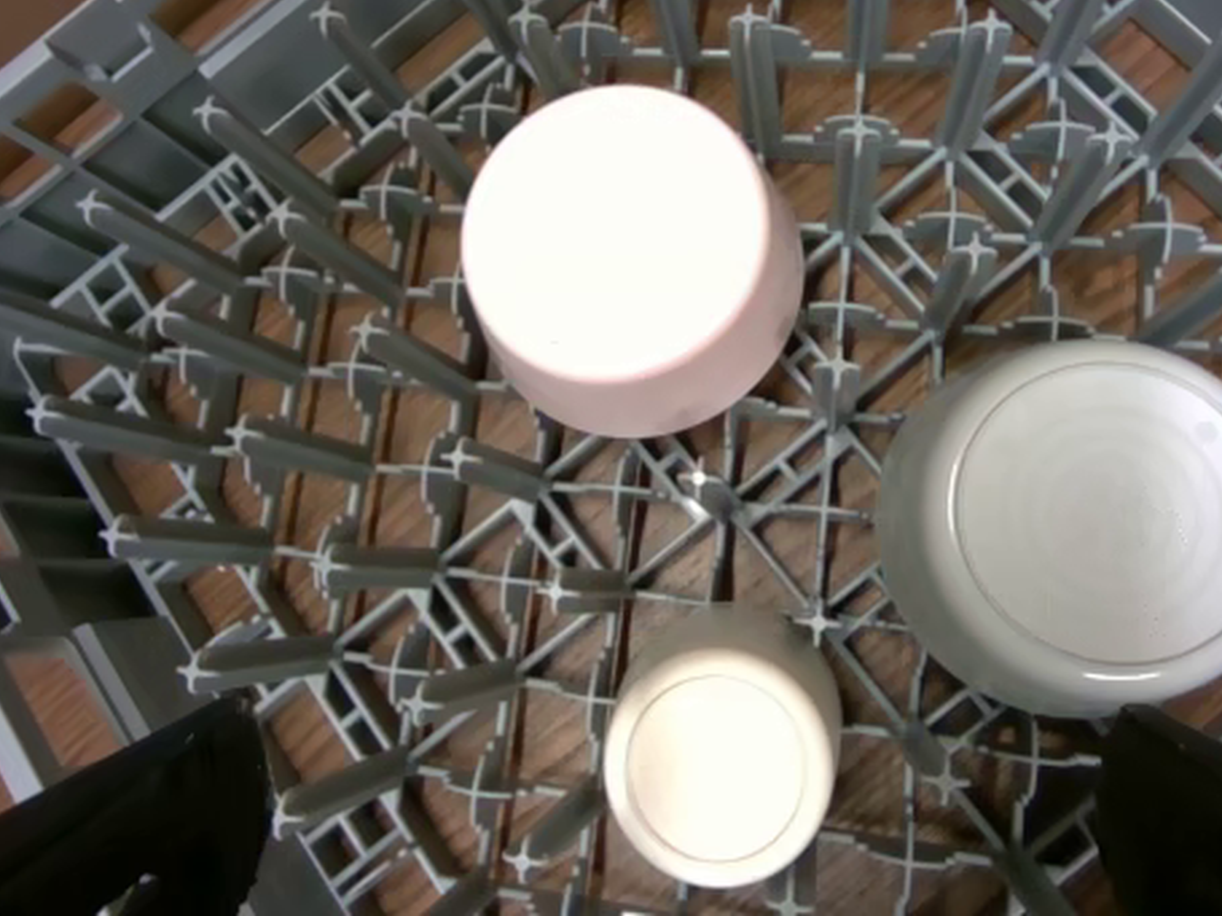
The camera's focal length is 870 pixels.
gripper opening for the round pinkish-white cup at column 629, row 256: 0.103 meters
camera-to-small white cup at column 721, row 753 distance: 0.215 meters
nearer the camera, the round pinkish-white cup at column 629, row 256 or the pale grey-white bowl: the pale grey-white bowl
